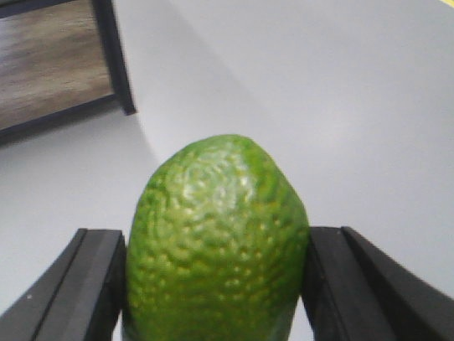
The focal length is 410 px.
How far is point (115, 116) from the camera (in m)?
1.698
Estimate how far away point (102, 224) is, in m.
1.334
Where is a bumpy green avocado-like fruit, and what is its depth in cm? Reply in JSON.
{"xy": [219, 232], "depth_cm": 9.9}
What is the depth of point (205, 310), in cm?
10.2
